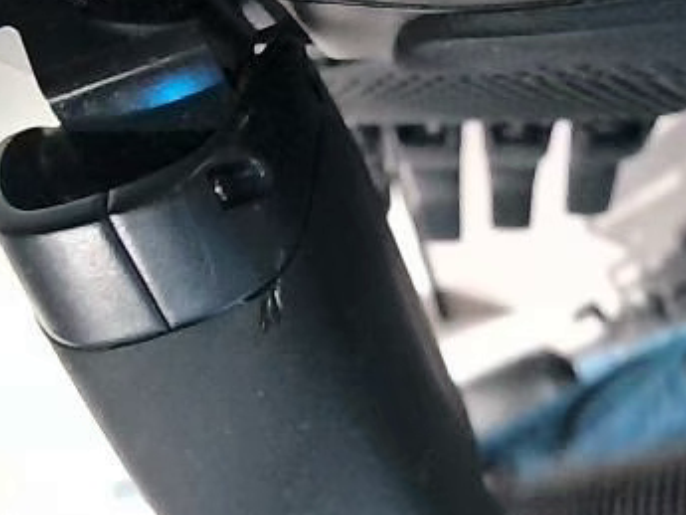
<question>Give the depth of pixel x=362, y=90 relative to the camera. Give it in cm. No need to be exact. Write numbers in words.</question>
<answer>eight centimetres</answer>
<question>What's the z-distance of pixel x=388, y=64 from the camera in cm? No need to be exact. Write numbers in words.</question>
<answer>seven centimetres</answer>
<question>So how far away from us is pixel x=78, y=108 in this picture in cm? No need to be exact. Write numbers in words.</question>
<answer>seven centimetres</answer>
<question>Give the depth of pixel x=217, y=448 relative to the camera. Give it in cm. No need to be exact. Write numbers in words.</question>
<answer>seven centimetres</answer>
